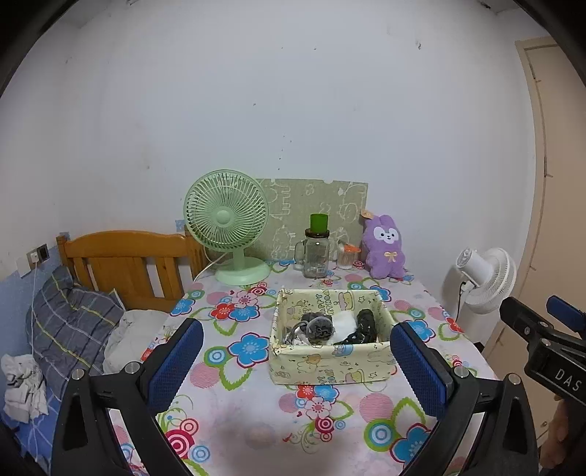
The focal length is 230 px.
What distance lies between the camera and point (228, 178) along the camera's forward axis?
0.48 m

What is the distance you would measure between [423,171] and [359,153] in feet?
0.85

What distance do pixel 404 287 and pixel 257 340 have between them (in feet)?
1.49

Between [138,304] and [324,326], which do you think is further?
[138,304]

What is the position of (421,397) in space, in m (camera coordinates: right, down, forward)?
(0.051, 0.058, 0.068)

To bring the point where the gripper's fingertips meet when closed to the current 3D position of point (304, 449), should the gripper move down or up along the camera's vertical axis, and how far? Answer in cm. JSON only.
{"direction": "down", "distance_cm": 22.0}

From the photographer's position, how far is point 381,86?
0.57 m

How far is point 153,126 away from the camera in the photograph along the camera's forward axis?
59.4 centimetres

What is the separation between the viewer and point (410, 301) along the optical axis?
548 mm

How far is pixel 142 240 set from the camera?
0.72 m

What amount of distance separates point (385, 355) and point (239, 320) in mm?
320

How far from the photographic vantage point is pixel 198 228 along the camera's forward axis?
0.53m

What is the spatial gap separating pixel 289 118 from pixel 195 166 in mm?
349

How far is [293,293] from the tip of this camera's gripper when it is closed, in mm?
292

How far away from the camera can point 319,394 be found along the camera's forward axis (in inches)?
12.11

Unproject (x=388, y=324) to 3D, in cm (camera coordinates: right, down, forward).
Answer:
(15.2, 11.2, 33.6)

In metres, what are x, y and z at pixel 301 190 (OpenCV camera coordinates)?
(0.021, -0.214, 0.719)

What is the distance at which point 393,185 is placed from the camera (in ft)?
2.34

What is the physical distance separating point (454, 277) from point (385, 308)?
2.517 ft

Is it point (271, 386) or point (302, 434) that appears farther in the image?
point (271, 386)

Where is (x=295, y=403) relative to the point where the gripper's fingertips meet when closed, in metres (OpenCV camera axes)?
(0.001, 0.189, 0.160)

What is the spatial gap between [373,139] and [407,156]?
14.0 cm

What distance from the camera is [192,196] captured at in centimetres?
49.4

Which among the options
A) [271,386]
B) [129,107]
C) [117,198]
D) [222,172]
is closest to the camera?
[271,386]

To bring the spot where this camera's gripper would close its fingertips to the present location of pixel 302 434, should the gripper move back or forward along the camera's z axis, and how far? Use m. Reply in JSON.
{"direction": "forward", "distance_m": 0.108}

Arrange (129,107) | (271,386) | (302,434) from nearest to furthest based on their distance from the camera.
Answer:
(302,434) < (271,386) < (129,107)

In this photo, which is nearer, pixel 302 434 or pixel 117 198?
pixel 302 434
